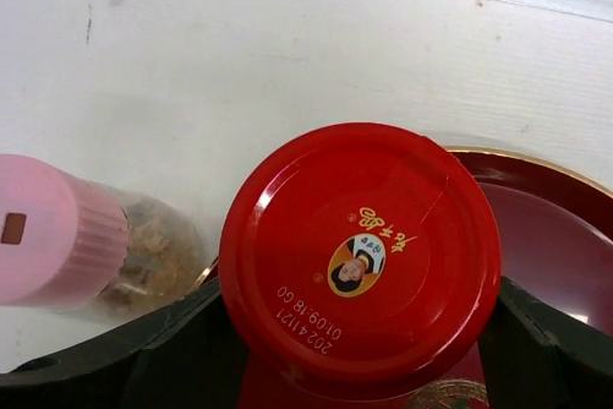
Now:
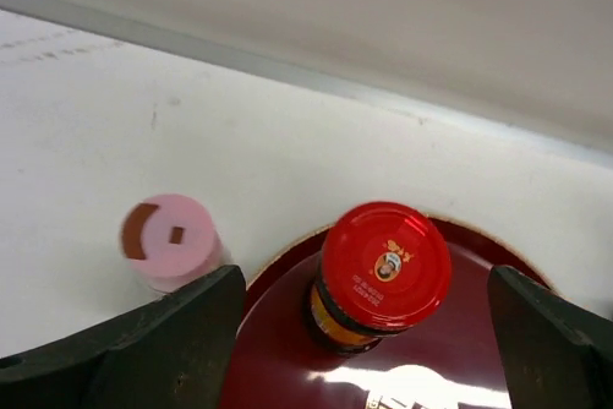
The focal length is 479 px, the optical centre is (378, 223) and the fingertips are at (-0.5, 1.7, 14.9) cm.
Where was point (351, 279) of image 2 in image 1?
[281, 303]
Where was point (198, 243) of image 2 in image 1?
[48, 238]
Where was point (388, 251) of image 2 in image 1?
[359, 232]
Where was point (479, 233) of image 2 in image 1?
[565, 173]
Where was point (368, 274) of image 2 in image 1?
[314, 287]
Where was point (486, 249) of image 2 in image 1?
[576, 198]
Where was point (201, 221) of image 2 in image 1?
[55, 199]
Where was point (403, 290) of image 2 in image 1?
[394, 314]
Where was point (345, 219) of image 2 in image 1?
[267, 171]
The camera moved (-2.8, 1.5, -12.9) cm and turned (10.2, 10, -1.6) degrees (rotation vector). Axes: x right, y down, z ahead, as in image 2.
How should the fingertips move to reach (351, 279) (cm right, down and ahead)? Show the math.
Match in image 1: (281, 303)
Lens distortion: small
With the camera's turn undone = (281, 303) rotated by (-10.2, -10, 1.6) degrees = (179, 397)
Shift in x = 179 - 351 = -172 px
Pixels from centre = 179 - 378 = -199 px
Depth = (focal length * move right - pixels from centre * move ahead) / shift = (479 * (-2.8) - (-199) * (-12.9)) / (-172) = (-1341.2 - 2567.1) / (-172) = -3908.3 / (-172) = 22.7 cm
Right of the camera = (x - centre x) * depth / focal length = (351 - 378) * 22.7 / 479 = -1.3 cm
Down from the camera = (y - centre y) * depth / focal length = (279 - 223) * 22.7 / 479 = 2.7 cm
Offset = (right, down, depth) - fingertips = (-1.3, 2.7, 22.7) - (-0.5, 1.7, 14.9) = (-0.8, 1.0, 7.8) cm
Is that point where the fingertips would close? no
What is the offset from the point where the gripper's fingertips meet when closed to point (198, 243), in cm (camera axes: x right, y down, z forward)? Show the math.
Match in image 1: (48, 238)
Lens distortion: small
With the camera's turn undone = (48, 238) rotated by (-10.2, -10, 1.6) degrees = (-105, 322)
Shift in x = -105 - 198 = -303 px
Pixels from centre = -105 - 378 = -483 px
Depth = (focal length * move right - pixels from centre * move ahead) / shift = (479 * (-2.8) - (-483) * (-12.9)) / (-303) = (-1341.2 - 6230.7) / (-303) = -7571.9 / (-303) = 25.0 cm
Right of the camera = (x - centre x) * depth / focal length = (198 - 378) * 25.0 / 479 = -9.4 cm
Down from the camera = (y - centre y) * depth / focal length = (243 - 223) * 25.0 / 479 = 1.0 cm
Offset = (right, down, depth) - fingertips = (-9.4, 1.0, 25.0) - (-0.5, 1.7, 14.9) = (-8.9, -0.7, 10.1) cm
Is that point where the fingertips would close? no
